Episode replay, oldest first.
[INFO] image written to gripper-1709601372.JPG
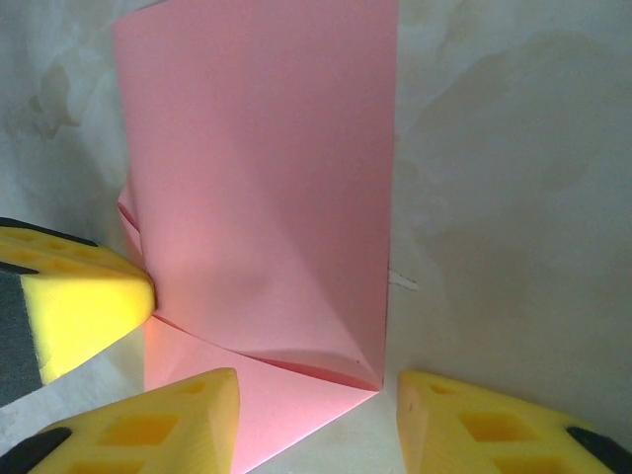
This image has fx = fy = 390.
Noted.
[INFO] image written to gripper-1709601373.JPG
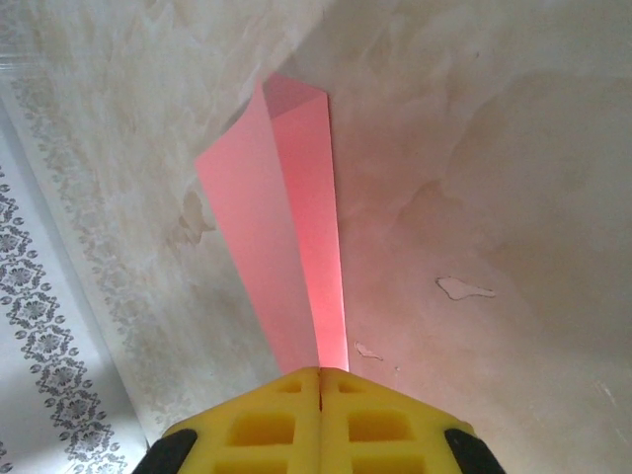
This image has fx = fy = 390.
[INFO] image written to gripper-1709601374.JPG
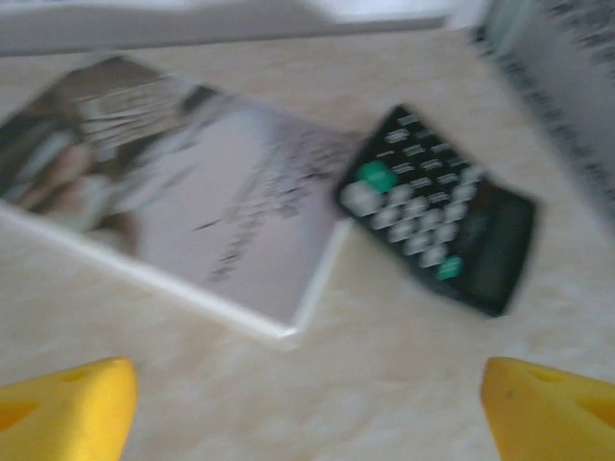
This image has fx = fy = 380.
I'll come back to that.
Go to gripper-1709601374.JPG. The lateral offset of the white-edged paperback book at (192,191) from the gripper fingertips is three inches to the left.
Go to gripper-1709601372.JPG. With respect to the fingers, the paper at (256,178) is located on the left.
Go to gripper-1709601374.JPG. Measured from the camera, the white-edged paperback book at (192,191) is ten inches away.
